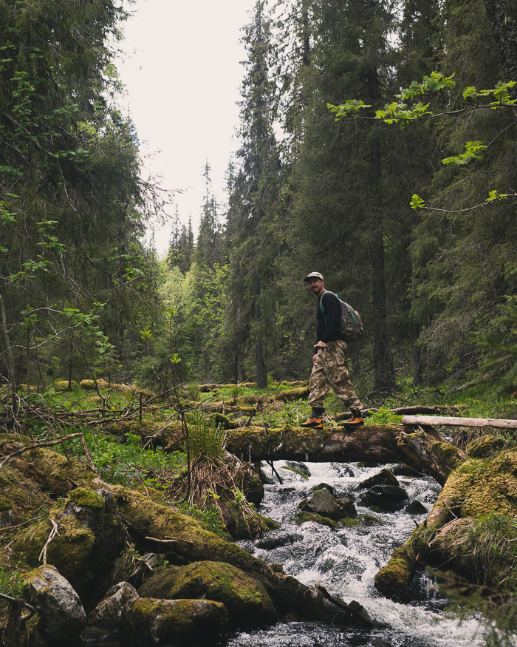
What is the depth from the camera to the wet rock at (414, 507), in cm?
673.8
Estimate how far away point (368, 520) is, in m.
6.447
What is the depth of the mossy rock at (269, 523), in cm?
618.8
